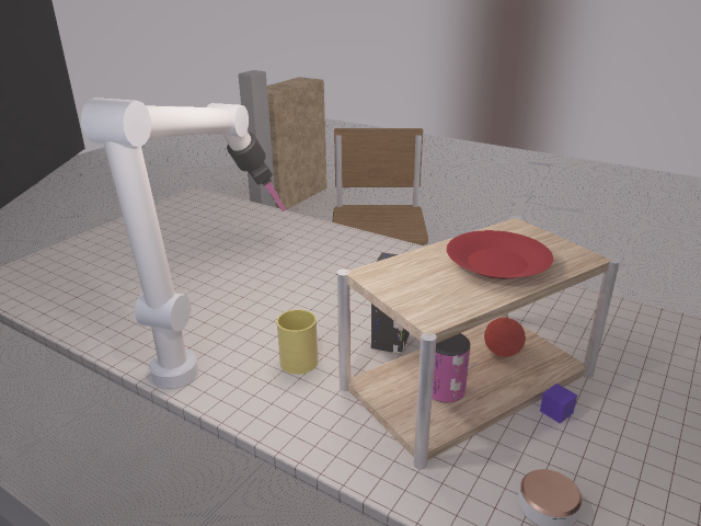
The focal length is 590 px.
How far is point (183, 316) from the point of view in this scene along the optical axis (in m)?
1.072

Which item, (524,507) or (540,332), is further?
(540,332)

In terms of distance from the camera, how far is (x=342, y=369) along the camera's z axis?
3.521ft

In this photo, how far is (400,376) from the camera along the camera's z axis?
1.105 metres

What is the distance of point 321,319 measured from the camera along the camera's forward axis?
4.301 ft

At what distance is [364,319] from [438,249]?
0.317 metres

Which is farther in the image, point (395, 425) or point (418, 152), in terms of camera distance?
point (418, 152)

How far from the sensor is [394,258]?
3.390 feet

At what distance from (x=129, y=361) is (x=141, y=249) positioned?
319mm

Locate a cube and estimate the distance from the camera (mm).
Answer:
[558, 403], 1006 mm

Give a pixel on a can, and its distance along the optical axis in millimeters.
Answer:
(451, 368), 999 millimeters

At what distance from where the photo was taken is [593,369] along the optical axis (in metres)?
1.117

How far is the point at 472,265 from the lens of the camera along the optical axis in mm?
997

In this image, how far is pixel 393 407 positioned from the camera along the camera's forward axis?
103.1 centimetres

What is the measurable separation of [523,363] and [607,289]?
8.44 inches

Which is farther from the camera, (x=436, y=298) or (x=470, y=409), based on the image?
(x=470, y=409)

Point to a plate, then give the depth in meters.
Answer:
[500,254], 1.032 meters

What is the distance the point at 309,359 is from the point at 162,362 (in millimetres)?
274

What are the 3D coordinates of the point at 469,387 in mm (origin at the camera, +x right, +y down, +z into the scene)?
(217, 227, 1076)

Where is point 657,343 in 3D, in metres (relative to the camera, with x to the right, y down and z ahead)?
(0.638, 0.167, 1.221)
